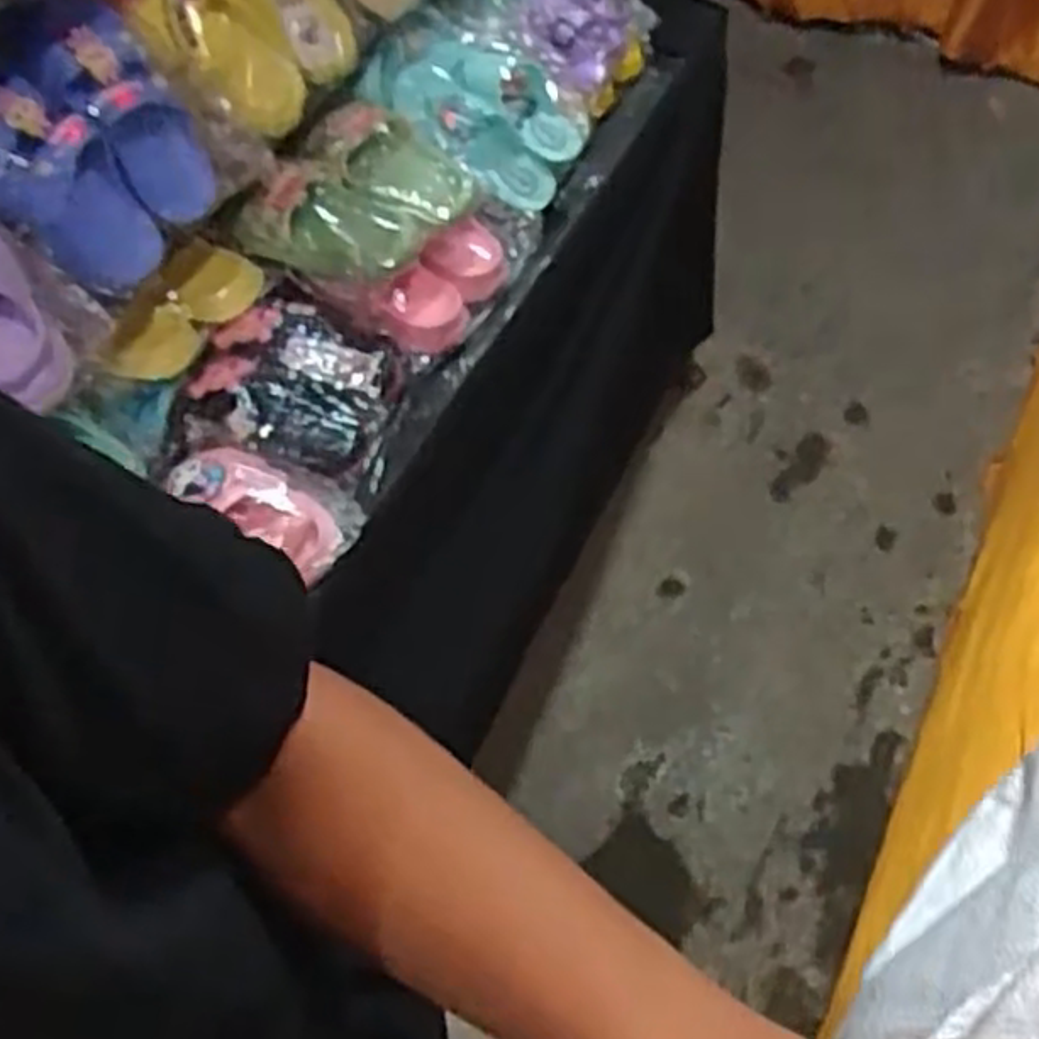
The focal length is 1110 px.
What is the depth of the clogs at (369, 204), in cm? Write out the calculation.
Edges: (283, 269), (424, 134)
Actual size ≈ 17.3 cm
Apparent size = √((424 − 283)² + (269 − 134)²) = 195 px
Distance from the camera = focal length × actual size / apparent size = 1110 × 17.3 / 195 = 98.5 cm
